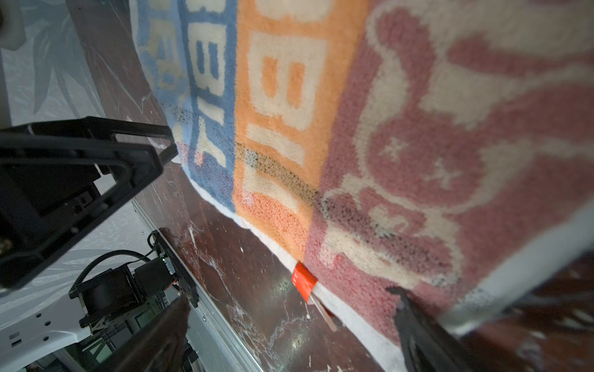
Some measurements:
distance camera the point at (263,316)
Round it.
About 22 cm.
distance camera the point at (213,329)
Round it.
About 38 cm.
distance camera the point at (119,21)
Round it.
About 23 cm.
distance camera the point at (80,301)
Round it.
About 34 cm.
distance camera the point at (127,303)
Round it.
About 36 cm.
